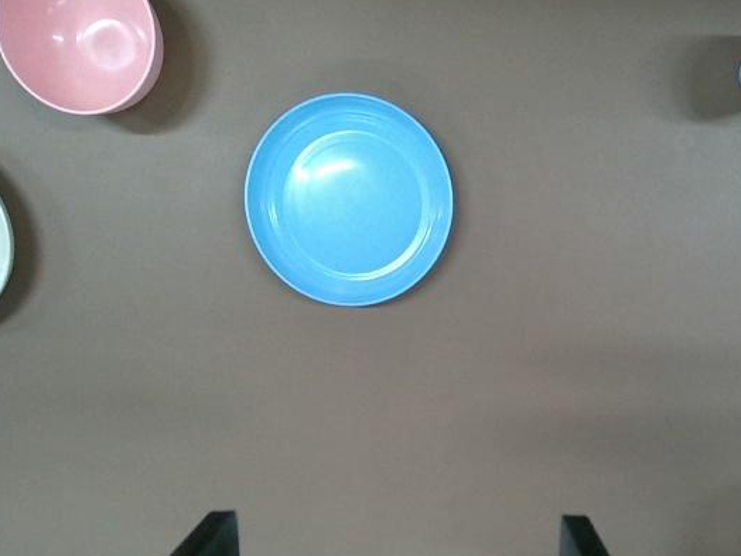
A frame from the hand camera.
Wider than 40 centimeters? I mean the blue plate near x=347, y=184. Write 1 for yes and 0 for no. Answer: 0
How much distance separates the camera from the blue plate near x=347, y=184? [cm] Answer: Roughly 53 centimeters from the viewpoint.
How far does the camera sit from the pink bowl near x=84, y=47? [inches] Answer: The depth is 20 inches.
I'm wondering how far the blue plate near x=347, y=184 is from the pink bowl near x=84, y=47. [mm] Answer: About 270 millimeters apart.
